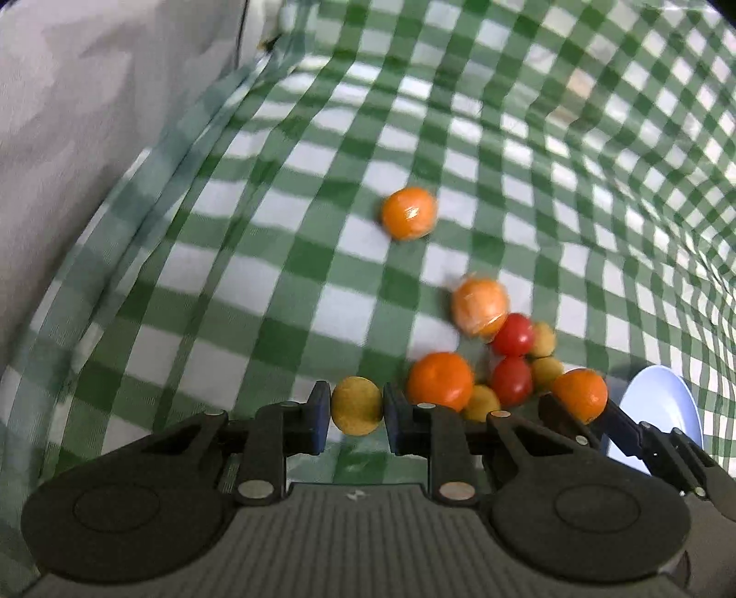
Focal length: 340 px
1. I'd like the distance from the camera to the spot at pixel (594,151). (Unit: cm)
33.5 cm
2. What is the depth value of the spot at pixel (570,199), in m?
0.295 m
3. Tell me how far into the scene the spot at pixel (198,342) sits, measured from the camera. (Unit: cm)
17.5 cm
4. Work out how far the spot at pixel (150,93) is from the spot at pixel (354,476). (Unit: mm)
273 mm
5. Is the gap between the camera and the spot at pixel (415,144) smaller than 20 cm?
No
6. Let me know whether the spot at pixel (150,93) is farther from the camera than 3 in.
Yes
